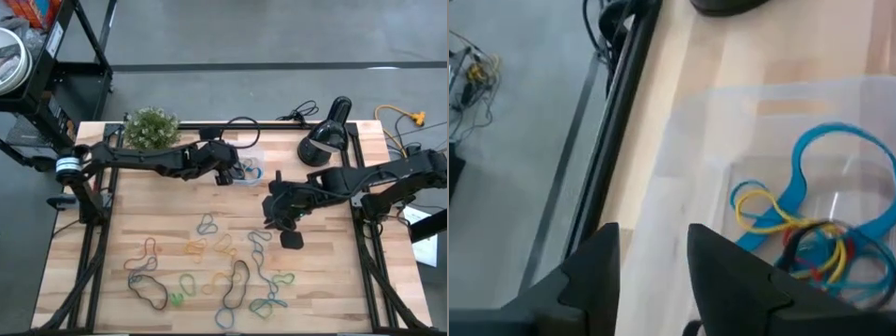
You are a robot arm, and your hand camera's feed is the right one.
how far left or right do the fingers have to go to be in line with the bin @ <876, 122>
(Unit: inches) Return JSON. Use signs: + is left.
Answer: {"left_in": -6.4}
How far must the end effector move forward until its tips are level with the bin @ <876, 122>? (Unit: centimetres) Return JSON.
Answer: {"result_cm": 13.5}
